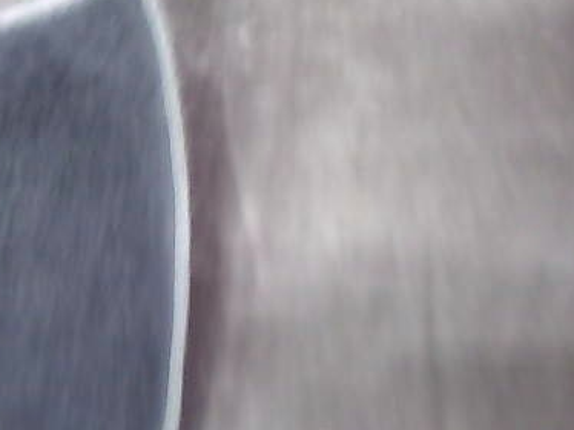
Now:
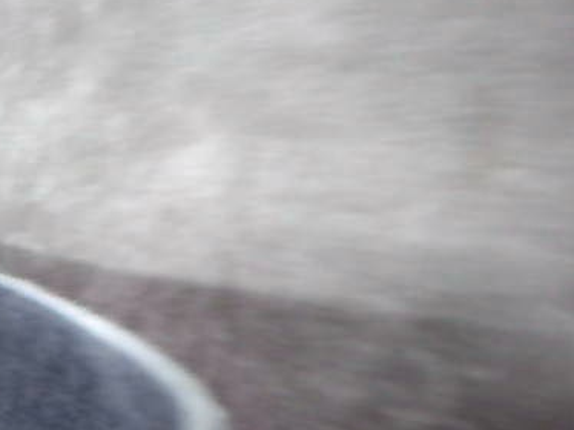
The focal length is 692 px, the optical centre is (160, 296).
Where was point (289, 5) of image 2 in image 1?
out of view
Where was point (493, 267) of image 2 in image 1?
out of view
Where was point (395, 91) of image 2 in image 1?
out of view
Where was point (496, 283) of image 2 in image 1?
out of view
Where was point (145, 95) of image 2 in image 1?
out of view
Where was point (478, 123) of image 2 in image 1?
out of view
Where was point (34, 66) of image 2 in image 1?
out of view
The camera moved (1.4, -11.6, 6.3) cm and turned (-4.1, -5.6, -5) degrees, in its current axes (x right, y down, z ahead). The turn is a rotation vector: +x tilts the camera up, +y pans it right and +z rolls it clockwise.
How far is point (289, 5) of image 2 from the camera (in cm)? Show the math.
Match in image 1: out of view, so can't triangulate
Depth by eye ≈ 16.5 cm
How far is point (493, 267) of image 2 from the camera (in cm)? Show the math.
Match in image 1: out of view, so can't triangulate
Depth by eye ≈ 12.3 cm
